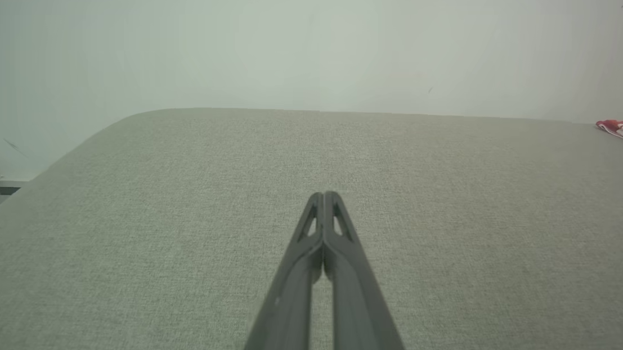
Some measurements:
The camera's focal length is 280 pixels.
Where along the depth axis is the spot at x=263, y=121, counting from the camera?
42.9 cm
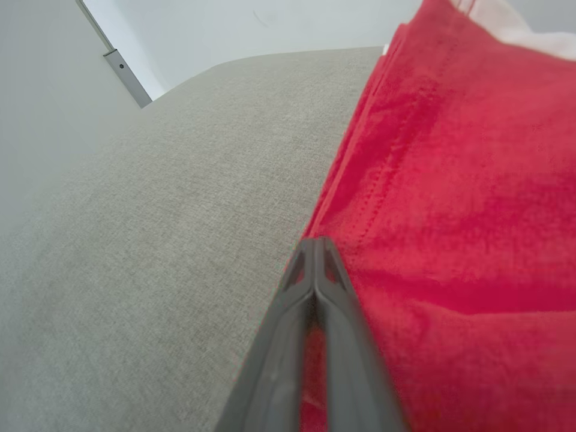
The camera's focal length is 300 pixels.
Where along the depth axis is the bed seen at x=152, y=210, counting from the camera?
22.0 cm
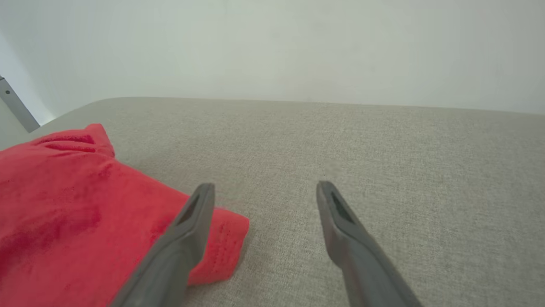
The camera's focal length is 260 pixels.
Where along the depth axis is the spot at x=388, y=282, counting from the camera?
6.2 cm
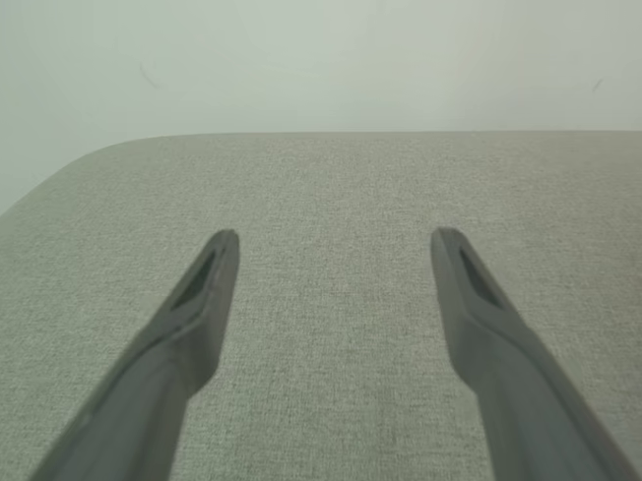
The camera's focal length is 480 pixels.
Where along the depth axis is the spot at x=15, y=348, counting from the camera?
26.8 cm
